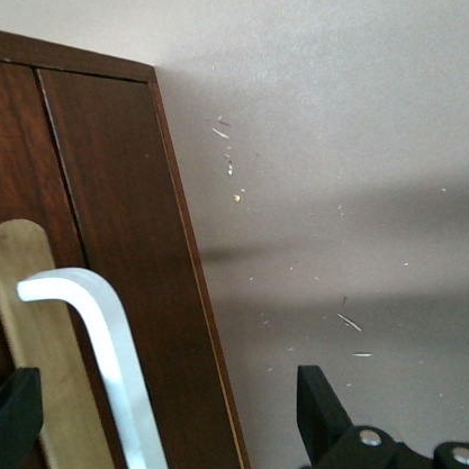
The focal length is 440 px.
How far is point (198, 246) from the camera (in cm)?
29.6
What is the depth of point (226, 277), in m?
0.29
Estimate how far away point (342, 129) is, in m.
0.25
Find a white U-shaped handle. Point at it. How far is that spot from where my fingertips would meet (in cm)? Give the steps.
Where the fingertips would meet: pixel (169, 383), depth ≈ 16.4 cm
White U-shaped handle: pixel (104, 360), depth ≈ 14.4 cm
Ahead = object depth - fingertip depth = 14.4 - 16.4 = -2.0 cm
Right of the fingertips ≈ -2.0 cm
Down from the fingertips ≈ -1.5 cm
Straight-line distance = √(ahead² + right² + down²) = √((-2.0)² + (-2.0)² + (-1.5)²) = 3.2 cm
